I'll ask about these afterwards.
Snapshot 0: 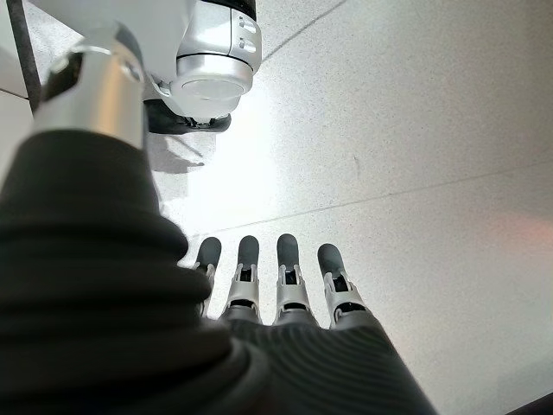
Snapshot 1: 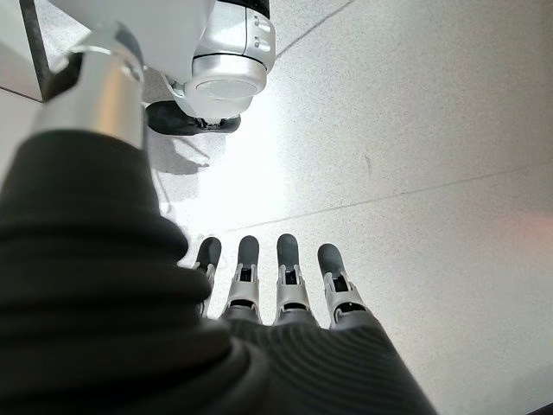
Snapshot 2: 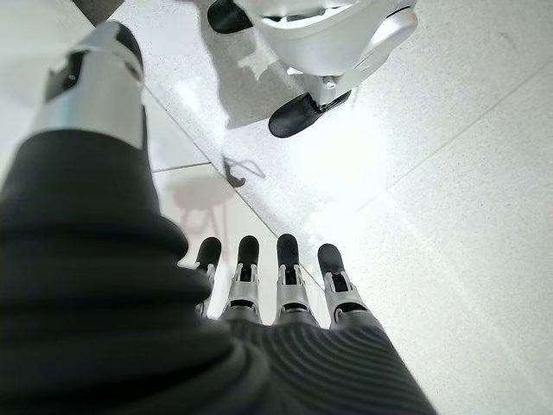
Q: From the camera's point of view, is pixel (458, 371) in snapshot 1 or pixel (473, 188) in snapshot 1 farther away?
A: Depth comparison of pixel (473, 188) in snapshot 1 and pixel (458, 371) in snapshot 1: the farther is pixel (458, 371) in snapshot 1.
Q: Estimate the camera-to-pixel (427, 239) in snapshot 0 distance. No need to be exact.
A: Pixel (427, 239) in snapshot 0 appears at a camera distance of 22 inches.
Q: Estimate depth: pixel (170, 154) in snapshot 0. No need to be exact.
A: The depth of pixel (170, 154) in snapshot 0 is 18 inches.
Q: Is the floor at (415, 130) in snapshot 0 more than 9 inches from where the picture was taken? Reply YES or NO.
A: YES
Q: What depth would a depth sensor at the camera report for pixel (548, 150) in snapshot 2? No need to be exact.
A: The distance from the camera to pixel (548, 150) in snapshot 2 is 18 inches.
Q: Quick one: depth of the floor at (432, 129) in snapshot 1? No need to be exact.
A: The floor at (432, 129) in snapshot 1 has a depth from the camera of 20 inches.
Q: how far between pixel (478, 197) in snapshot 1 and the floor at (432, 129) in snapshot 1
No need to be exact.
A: The direct distance between pixel (478, 197) in snapshot 1 and the floor at (432, 129) in snapshot 1 works out to 7 inches.
